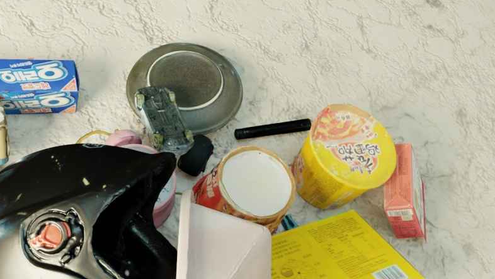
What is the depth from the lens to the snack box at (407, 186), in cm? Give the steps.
Opposite edges: (402, 143), (405, 238)
True size across the line of sight ~ 14.8 cm
Size in pixels = sqrt((405 - 402)**2 + (238 - 143)**2) = 95 px
Focal length ~ 580 px
Distance from the camera = focal length * true size / size in pixels = 580 * 14.8 / 95 = 90.4 cm
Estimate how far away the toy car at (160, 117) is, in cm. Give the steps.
Opposite edges: (146, 86), (179, 157)
True size across the line of sight ~ 10.8 cm
Size in pixels = sqrt((179 - 146)**2 + (157 - 86)**2) = 78 px
Distance from the camera = focal length * true size / size in pixels = 580 * 10.8 / 78 = 80.3 cm
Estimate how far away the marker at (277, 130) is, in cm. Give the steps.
Opposite edges: (234, 135), (311, 123)
True size across the line of sight ~ 12.4 cm
Size in pixels = sqrt((311 - 234)**2 + (135 - 123)**2) = 78 px
Distance from the camera = focal length * true size / size in pixels = 580 * 12.4 / 78 = 92.2 cm
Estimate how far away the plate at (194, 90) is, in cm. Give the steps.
Opposite edges: (125, 88), (243, 88)
True size across the line of sight ~ 17.7 cm
Size in pixels = 243 - 125 = 118 px
Distance from the camera = focal length * true size / size in pixels = 580 * 17.7 / 118 = 87.0 cm
